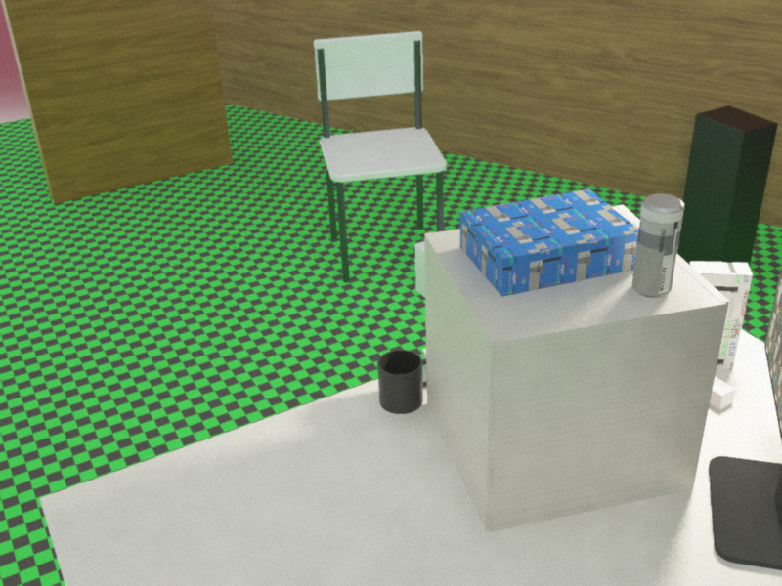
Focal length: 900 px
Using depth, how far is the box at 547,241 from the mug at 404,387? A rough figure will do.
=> 0.4 m
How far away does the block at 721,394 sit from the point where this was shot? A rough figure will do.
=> 1.5 m
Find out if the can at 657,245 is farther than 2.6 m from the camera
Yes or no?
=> No
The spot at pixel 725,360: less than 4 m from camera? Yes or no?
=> Yes
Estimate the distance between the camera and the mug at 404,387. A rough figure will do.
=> 1.5 m
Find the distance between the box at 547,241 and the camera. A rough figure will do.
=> 1.2 m
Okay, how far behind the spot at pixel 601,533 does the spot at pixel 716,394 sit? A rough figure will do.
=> 0.2 m
